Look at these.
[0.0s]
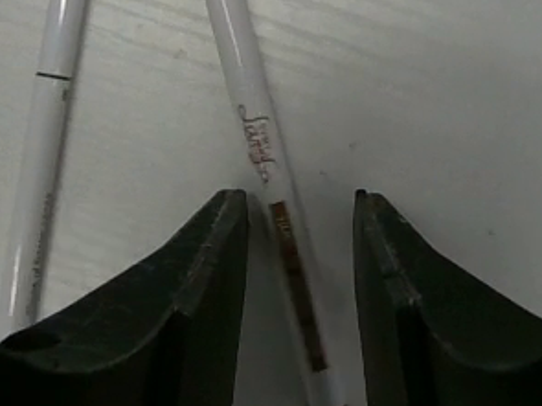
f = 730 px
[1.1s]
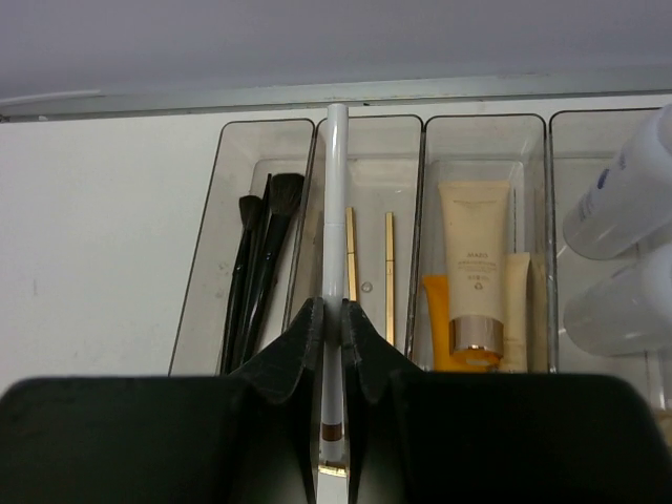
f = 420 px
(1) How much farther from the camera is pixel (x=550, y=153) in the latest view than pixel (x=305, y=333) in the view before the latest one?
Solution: 10.8 centimeters
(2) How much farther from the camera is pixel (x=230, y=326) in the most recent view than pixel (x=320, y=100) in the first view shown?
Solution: 17.9 centimeters
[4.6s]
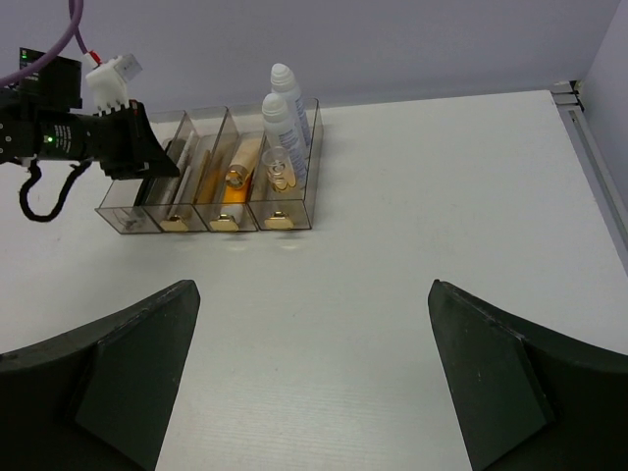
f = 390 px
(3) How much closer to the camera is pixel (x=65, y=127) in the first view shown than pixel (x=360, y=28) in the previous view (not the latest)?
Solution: 19.3 centimeters
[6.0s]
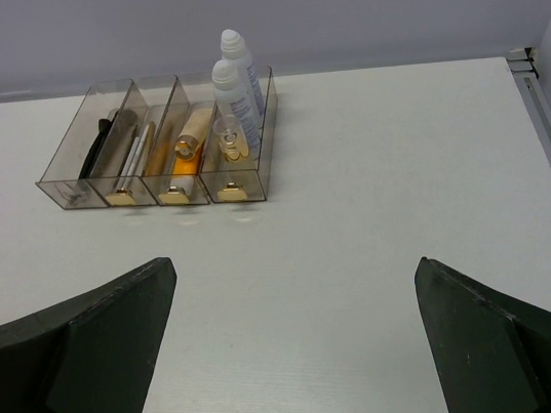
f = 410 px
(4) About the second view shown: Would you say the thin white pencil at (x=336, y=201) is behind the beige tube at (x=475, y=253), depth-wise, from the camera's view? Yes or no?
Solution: no
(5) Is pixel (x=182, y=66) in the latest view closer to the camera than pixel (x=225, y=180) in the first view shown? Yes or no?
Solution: no
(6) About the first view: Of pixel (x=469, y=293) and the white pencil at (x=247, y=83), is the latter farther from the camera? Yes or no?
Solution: yes
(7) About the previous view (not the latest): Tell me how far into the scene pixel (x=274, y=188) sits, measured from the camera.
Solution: roughly 51.3 centimeters
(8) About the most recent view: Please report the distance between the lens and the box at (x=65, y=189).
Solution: roughly 57.2 centimeters
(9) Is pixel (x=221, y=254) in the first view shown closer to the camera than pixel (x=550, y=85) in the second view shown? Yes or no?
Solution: yes
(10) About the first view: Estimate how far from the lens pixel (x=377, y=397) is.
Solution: roughly 10.7 centimeters
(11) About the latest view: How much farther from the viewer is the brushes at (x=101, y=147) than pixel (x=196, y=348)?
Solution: roughly 22.1 centimeters
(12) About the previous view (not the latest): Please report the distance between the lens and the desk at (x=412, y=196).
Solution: roughly 55.5 centimeters
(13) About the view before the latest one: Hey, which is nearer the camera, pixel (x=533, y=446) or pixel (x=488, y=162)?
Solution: pixel (x=533, y=446)
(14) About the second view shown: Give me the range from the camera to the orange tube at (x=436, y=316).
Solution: roughly 29.0 centimeters
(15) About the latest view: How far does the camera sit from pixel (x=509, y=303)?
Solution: roughly 9.3 centimeters
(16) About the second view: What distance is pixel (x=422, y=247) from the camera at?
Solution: roughly 32.3 centimeters
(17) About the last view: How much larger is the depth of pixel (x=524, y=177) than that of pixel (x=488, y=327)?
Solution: roughly 41.4 centimeters
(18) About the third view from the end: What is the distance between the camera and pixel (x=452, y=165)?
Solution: roughly 33.6 centimeters
